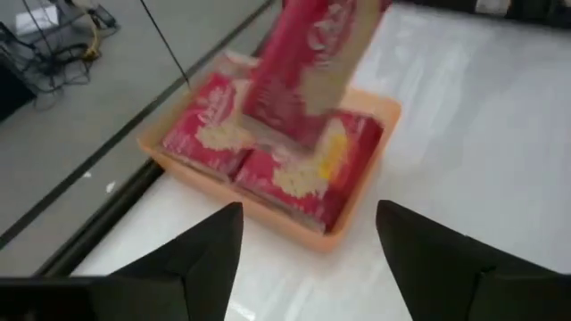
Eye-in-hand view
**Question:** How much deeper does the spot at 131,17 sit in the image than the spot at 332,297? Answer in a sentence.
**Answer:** The spot at 131,17 is 216.5 centimetres farther back.

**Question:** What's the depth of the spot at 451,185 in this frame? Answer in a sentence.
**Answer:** Its depth is about 31.6 centimetres.

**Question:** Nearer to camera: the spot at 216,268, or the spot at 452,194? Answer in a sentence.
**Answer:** The spot at 216,268 is nearer.

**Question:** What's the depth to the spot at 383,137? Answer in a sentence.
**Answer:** I'd say 29.2 centimetres.

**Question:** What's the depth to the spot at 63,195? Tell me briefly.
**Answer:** 137.6 centimetres, roughly.

